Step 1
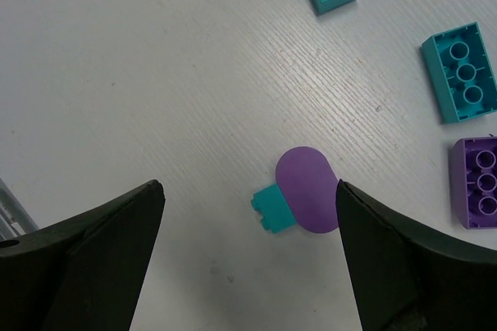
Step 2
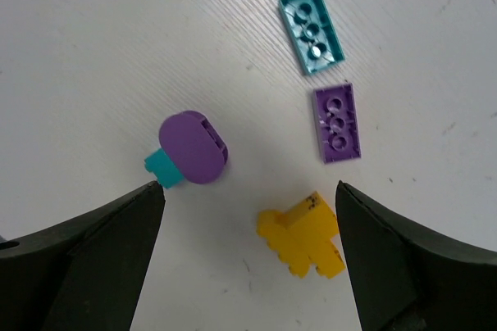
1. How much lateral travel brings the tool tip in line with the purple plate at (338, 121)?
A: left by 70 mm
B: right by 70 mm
B
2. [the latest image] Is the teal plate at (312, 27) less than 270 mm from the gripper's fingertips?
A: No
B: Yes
B
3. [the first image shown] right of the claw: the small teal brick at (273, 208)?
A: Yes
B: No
A
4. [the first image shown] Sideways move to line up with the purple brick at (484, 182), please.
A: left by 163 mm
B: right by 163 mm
B
